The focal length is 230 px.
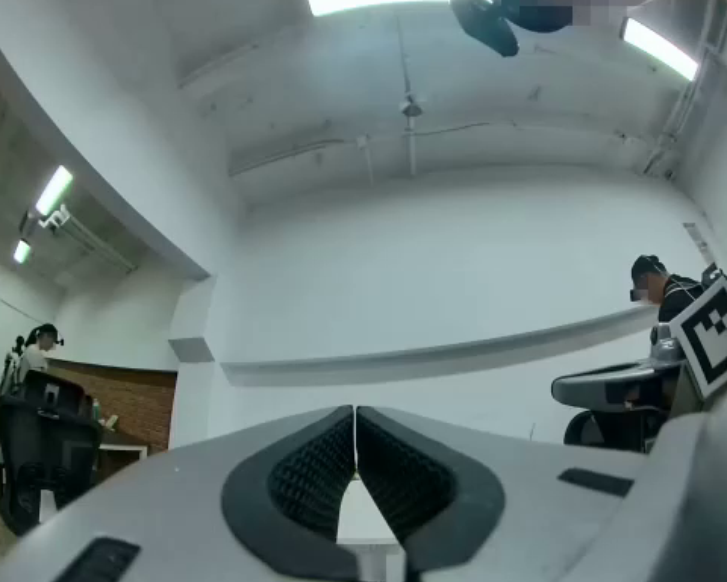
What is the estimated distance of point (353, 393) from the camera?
1.372m

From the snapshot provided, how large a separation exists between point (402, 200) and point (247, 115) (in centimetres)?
162.7

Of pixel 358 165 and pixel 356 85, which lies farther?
pixel 358 165

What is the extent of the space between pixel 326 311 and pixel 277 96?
188.1 cm

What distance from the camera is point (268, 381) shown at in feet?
4.951

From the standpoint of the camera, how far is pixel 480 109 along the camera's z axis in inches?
63.48

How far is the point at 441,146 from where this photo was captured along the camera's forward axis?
1.831 meters

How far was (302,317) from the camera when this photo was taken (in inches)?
60.19

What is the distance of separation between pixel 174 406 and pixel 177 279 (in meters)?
1.480

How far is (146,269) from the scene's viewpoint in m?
2.428

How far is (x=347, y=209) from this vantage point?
6.503ft

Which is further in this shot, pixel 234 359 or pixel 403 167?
pixel 403 167

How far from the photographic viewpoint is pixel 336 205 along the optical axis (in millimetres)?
2050

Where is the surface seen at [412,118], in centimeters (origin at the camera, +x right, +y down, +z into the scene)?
(39.4, -134.5, 153.7)

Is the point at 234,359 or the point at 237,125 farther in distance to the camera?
the point at 237,125

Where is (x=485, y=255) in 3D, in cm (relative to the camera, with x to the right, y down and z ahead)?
(85.5, -25.1, 150.0)

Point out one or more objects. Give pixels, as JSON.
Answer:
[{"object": "white table", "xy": [364, 523]}]

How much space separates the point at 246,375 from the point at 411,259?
1504 millimetres
